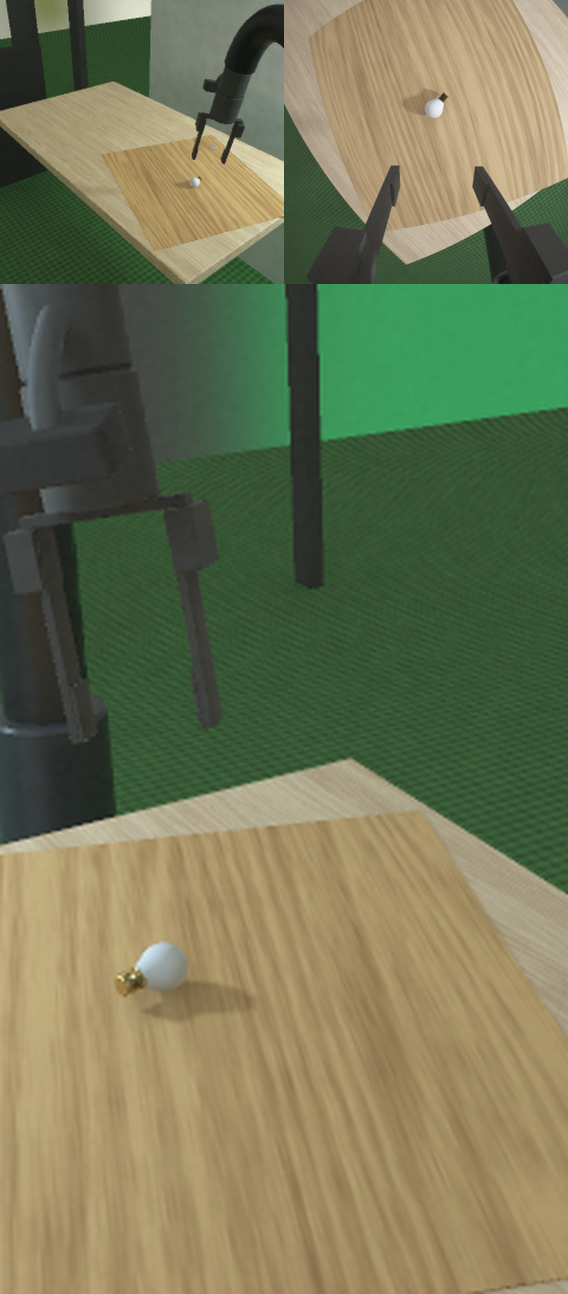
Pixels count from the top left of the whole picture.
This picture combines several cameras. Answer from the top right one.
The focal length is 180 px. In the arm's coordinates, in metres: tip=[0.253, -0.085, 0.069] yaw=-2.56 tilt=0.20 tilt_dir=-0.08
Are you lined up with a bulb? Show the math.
Bulb: at (435, 106)
Where the gripper would land: (445, 148)
Error right in the image ≈ -0.013 m
Error up in the image ≈ 0.061 m
Image right, in the arm's axes = (cos(yaw), sin(yaw)) = (cos(-2.56), sin(-2.56)) = (-0.836, -0.549)
Image up, in the arm's axes = (-sin(yaw), cos(yaw)) = (0.549, -0.836)
Move = error right × image right + error up × image up = -0.013 × (-0.836, -0.549) + 0.061 × (0.549, -0.836) = (0.044, -0.044) m
New position = tip + move = (0.253, -0.085) + (0.044, -0.044) = (0.297, -0.129) m
Length of the move = √(0.044² + (-0.044)²) = 0.062 m
Lined up (within 0.02 m)? 0.062 ≥ 0.02, so no
